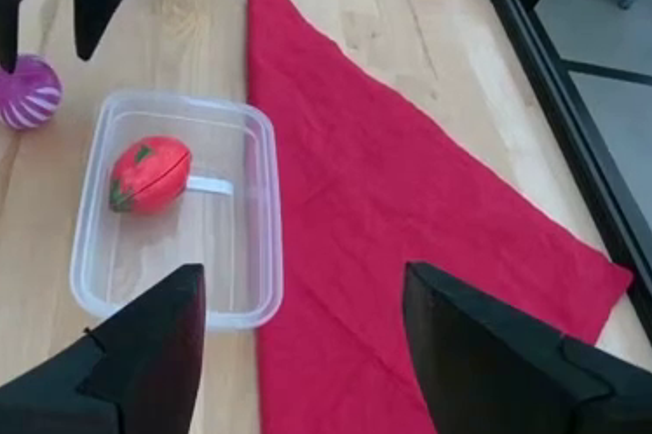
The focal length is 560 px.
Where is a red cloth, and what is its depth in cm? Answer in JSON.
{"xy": [391, 197], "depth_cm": 45.7}
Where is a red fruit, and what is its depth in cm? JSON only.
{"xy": [154, 161], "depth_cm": 37.0}
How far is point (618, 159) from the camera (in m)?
2.009
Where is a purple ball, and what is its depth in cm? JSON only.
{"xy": [23, 91], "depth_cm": 39.5}
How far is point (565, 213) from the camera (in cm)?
49.4
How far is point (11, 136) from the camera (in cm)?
41.5
